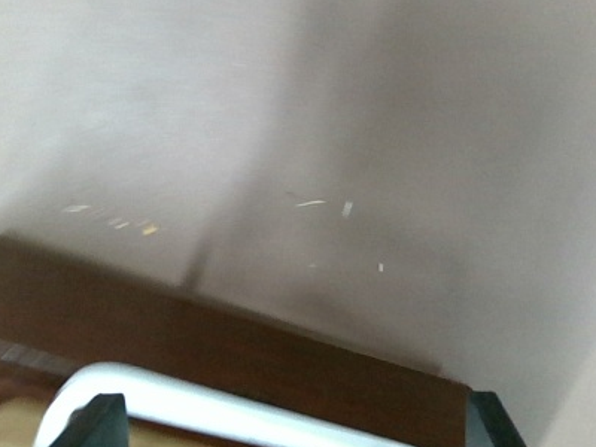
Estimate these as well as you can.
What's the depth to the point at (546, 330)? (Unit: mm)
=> approximately 407 millimeters
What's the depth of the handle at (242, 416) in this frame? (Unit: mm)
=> approximately 226 millimeters
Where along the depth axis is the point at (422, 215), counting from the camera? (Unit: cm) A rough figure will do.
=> approximately 37 centimeters
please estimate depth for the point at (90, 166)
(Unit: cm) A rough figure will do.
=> approximately 34 centimeters
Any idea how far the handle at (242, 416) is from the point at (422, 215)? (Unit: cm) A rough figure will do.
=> approximately 19 centimeters
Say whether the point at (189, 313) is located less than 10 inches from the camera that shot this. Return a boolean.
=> false
